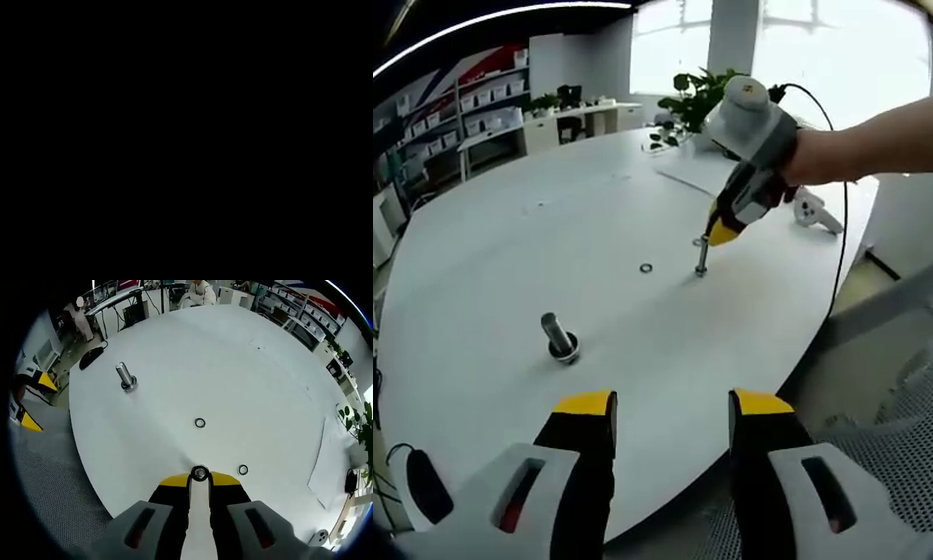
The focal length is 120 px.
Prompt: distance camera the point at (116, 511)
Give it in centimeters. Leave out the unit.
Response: 13.9

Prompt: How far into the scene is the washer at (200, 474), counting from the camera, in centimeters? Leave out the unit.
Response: 12.4

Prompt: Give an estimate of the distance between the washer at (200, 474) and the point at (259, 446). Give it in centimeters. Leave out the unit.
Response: 13.8

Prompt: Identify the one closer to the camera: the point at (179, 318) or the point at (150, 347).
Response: point at (150, 347)

